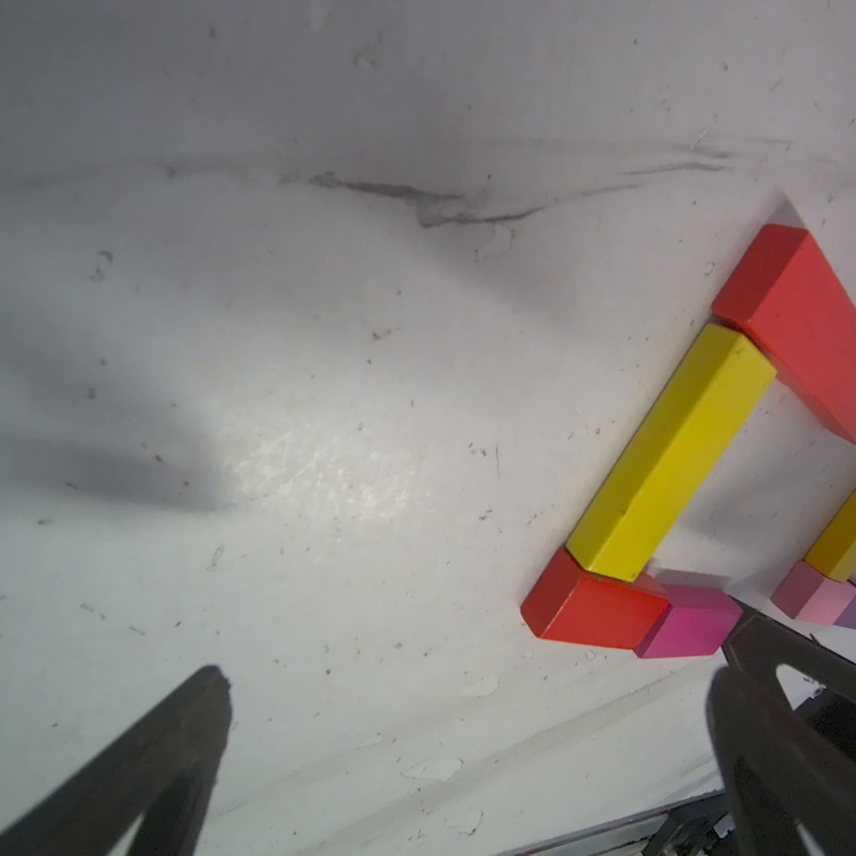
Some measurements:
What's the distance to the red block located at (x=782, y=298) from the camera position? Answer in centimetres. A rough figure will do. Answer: Approx. 15 cm
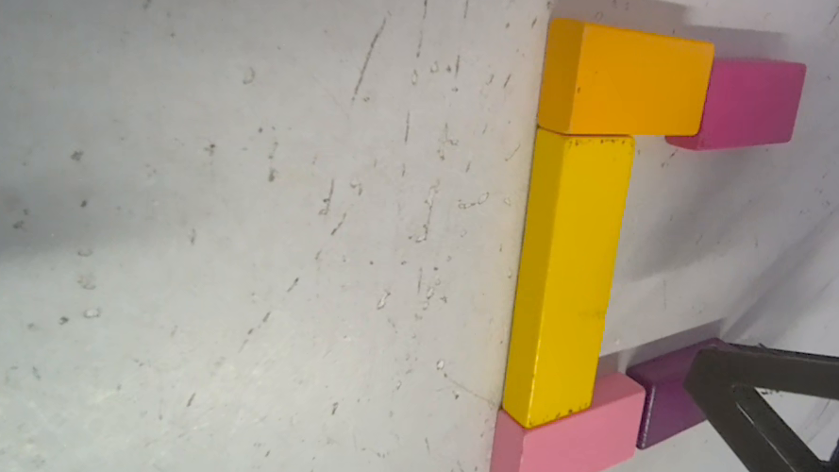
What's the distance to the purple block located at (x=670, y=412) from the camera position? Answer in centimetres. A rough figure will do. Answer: Approx. 26 cm
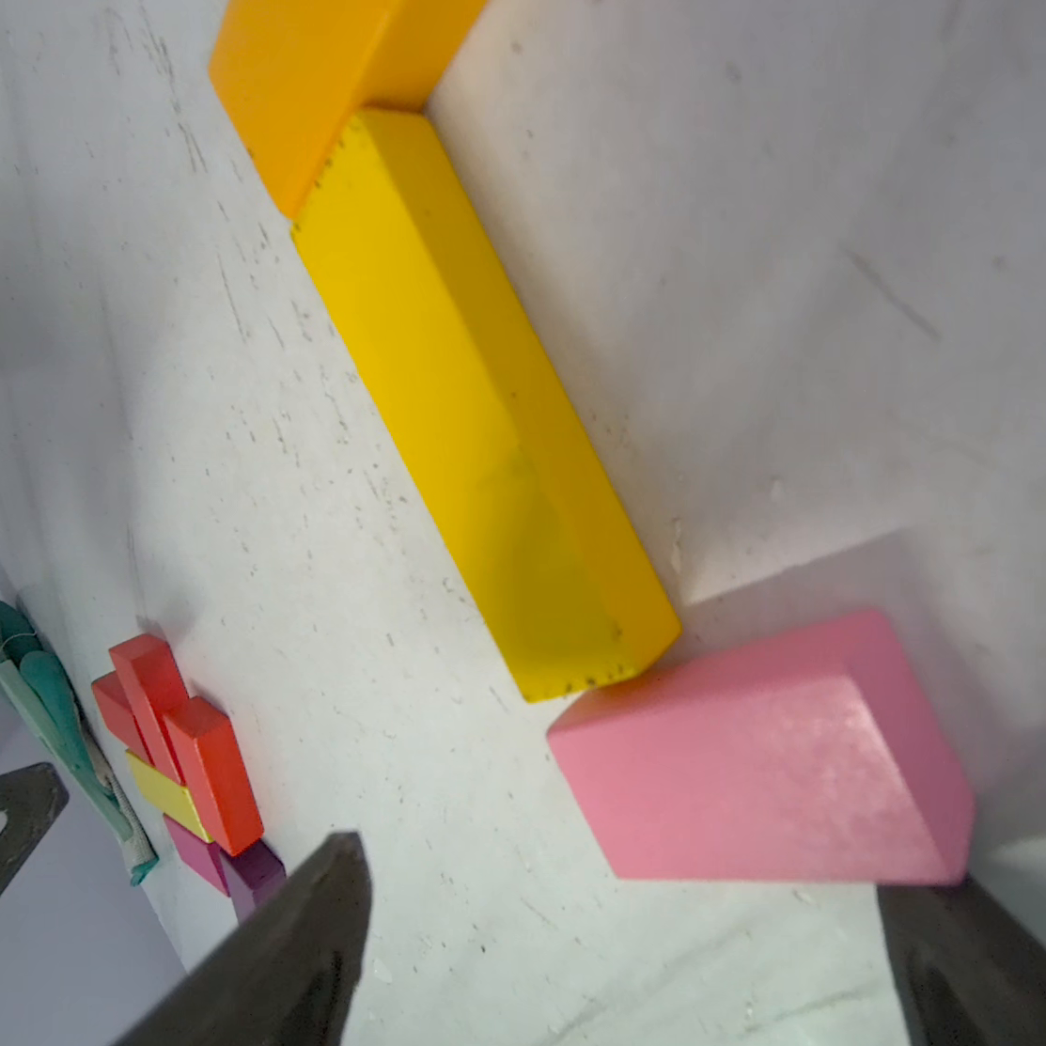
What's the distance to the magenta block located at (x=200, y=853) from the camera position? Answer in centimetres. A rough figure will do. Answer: Approx. 30 cm
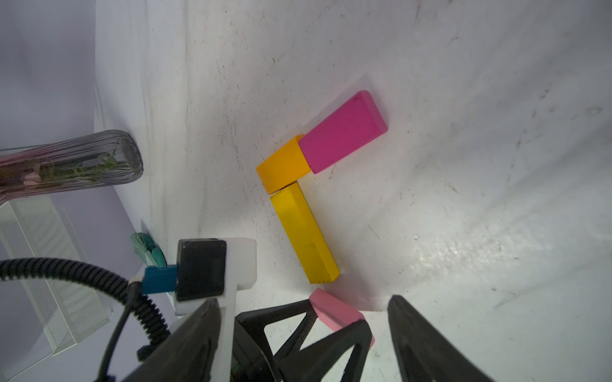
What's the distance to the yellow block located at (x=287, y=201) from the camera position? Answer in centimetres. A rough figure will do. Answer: Approx. 20 cm
